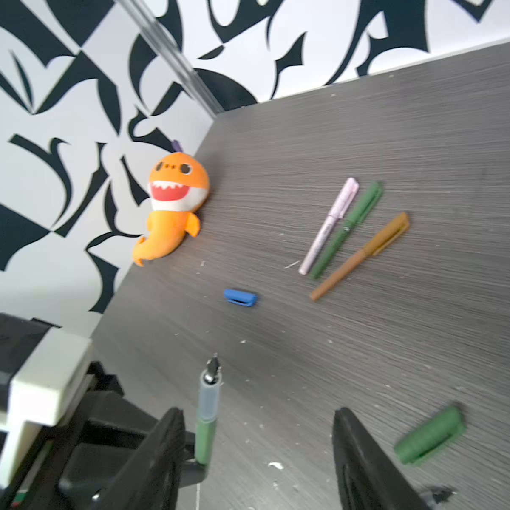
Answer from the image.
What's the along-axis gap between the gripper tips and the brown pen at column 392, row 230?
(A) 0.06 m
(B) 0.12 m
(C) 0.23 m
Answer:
C
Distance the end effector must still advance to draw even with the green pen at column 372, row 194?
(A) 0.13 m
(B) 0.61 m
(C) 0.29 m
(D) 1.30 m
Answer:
C
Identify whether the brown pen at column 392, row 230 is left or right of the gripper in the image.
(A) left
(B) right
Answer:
B
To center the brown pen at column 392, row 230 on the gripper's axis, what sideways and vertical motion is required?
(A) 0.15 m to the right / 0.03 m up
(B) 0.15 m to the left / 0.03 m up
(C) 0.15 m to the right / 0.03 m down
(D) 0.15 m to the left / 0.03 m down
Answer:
C
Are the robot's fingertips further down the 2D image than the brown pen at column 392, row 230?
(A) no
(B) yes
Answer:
B
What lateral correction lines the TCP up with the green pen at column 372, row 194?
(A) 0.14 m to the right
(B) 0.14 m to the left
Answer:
A
